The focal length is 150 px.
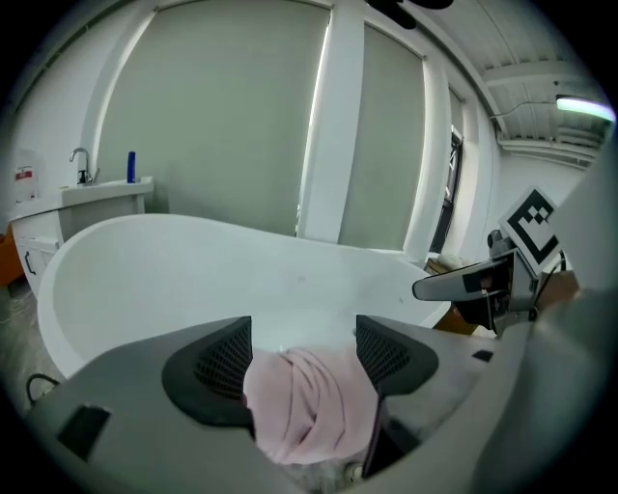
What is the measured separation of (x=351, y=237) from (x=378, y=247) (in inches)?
11.48

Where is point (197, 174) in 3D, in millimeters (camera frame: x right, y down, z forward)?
(-612, -405, 662)

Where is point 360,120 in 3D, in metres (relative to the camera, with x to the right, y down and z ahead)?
(0.363, -0.842, 0.762)

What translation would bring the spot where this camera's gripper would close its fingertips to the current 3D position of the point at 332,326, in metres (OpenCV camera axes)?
(0.144, 0.414, 0.662)

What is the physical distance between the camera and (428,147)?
884 mm

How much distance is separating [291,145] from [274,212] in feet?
1.354

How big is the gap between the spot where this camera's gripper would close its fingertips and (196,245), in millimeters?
649

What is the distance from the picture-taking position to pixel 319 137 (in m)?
0.628

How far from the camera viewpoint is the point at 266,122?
26.01 inches

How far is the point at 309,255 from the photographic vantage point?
77.6 centimetres

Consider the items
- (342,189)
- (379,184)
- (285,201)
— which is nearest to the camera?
(342,189)

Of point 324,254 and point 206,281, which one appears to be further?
point 324,254

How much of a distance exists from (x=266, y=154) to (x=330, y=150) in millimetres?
354

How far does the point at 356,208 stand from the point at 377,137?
1.782 ft

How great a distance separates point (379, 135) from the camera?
0.824 m

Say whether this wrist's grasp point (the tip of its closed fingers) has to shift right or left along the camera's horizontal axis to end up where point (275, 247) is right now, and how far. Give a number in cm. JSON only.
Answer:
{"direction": "left", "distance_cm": 16.0}

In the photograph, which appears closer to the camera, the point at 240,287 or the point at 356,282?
the point at 240,287

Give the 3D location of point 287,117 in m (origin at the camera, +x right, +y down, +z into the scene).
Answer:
(-0.110, -0.744, 0.678)

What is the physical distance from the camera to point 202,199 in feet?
2.348

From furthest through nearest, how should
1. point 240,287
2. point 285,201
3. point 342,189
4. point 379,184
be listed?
point 379,184, point 285,201, point 342,189, point 240,287

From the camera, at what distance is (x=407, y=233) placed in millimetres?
1190

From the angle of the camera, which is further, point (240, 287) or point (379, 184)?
point (379, 184)

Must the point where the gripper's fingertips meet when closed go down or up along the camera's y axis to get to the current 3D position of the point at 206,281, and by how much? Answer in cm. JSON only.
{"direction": "down", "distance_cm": 10.5}

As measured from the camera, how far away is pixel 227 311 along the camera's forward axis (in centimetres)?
63.0

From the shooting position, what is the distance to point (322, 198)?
0.740 m

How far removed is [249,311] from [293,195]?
0.697 metres

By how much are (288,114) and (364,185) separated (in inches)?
26.33
